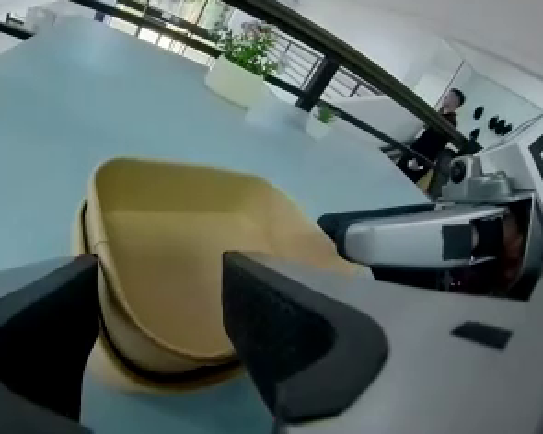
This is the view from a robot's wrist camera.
1. How much larger is the depth of the spot at pixel (398, 24) than that of the spot at pixel (76, 68)?
(A) 8082 mm (B) 3736 mm (C) 17485 mm
B
2. how far away is the spot at pixel (98, 118) from the spot at pixel (245, 159)
(A) 216 mm (B) 325 mm
A
3. What's the camera's distance to the spot at pixel (245, 159)?
(A) 406 mm (B) 713 mm
A
4. depth check: the spot at pixel (138, 91) beyond the spot at pixel (194, 282)?
(A) Yes (B) No
A
5. How far is the spot at pixel (76, 68) away from the spot at pixel (398, 24)?
(A) 9310 mm (B) 5276 mm
B
6. Which sits further from the lens, the spot at pixel (411, 15) or the spot at pixel (98, 118)?
(A) the spot at pixel (98, 118) (B) the spot at pixel (411, 15)
B
